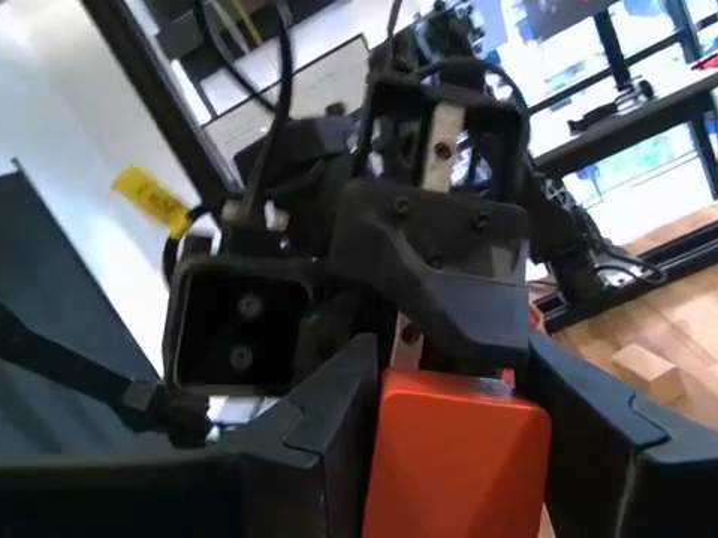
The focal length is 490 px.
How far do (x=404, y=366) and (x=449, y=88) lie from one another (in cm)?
8.8

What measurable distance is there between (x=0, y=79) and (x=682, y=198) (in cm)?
366.3

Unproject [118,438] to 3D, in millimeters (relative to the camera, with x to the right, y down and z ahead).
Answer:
(-1062, 756, 2259)

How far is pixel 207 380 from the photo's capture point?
17.3 centimetres

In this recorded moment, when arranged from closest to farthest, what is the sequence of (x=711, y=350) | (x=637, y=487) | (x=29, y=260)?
(x=637, y=487) < (x=711, y=350) < (x=29, y=260)

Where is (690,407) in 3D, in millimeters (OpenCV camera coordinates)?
(280, 117, 383)

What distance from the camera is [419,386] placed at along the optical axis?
0.083 metres

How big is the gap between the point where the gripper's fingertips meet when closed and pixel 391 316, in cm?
5.3

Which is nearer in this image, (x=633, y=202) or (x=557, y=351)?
(x=557, y=351)

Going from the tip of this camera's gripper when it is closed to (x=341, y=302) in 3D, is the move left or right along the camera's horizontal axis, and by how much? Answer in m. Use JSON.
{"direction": "left", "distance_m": 0.027}

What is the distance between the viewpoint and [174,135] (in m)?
0.569

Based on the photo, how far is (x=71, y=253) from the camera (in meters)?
2.413

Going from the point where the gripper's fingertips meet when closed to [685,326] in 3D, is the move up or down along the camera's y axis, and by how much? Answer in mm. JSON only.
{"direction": "down", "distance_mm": 42}

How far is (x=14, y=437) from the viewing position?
6.224 ft

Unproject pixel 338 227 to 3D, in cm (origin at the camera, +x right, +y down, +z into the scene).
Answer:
(-0.5, -1.2, 13.9)

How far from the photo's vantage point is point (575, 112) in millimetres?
987

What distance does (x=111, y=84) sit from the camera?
2778 millimetres

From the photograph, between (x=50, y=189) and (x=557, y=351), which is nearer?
(x=557, y=351)

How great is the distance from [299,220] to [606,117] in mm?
899

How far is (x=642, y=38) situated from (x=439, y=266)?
12.591ft

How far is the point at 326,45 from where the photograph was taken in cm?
291.0

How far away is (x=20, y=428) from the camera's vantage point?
192.3 centimetres

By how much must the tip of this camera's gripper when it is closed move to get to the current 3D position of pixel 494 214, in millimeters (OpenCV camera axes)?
(19, -35, 31)

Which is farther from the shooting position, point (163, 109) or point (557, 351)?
point (163, 109)

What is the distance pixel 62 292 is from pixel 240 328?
2474 mm

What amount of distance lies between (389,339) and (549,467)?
3.21 inches

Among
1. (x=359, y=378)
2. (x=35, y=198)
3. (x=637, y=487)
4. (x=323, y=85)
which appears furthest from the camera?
(x=323, y=85)
